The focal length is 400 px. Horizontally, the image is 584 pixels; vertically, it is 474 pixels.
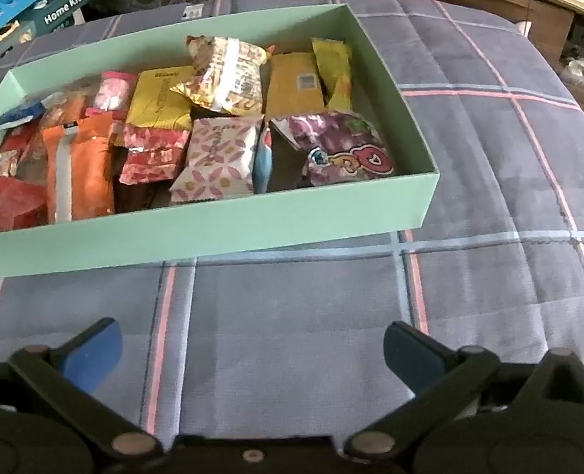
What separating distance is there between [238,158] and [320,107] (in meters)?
0.089

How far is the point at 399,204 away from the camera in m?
0.257

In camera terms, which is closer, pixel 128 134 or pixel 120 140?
pixel 128 134

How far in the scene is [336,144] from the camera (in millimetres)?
283

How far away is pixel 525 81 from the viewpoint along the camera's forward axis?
385 millimetres

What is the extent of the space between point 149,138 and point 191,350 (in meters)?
0.159

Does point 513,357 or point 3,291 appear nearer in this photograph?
point 513,357

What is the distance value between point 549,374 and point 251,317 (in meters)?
0.202

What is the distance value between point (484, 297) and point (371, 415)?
108mm

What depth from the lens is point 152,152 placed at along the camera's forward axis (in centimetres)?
28.5

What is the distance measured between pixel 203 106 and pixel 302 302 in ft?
0.582

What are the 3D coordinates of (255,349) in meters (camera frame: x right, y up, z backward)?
(-0.022, -0.069, -0.241)

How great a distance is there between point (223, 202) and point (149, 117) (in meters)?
0.147

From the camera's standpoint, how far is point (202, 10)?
18.95 inches

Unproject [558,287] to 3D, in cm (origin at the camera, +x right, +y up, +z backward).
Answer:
(19.5, -3.7, -24.8)

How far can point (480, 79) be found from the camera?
0.376 metres

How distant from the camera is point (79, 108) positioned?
13.26 inches

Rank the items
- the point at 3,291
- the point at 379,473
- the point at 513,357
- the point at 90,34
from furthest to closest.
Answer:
the point at 90,34, the point at 3,291, the point at 513,357, the point at 379,473

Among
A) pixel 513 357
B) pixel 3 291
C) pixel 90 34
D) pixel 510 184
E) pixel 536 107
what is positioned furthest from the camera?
pixel 90 34

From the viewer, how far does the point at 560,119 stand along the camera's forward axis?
35.1cm

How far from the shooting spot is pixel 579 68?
0.664m

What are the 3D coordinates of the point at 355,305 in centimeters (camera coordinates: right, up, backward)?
(4.1, -4.3, -25.4)

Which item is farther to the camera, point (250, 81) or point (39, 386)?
point (250, 81)
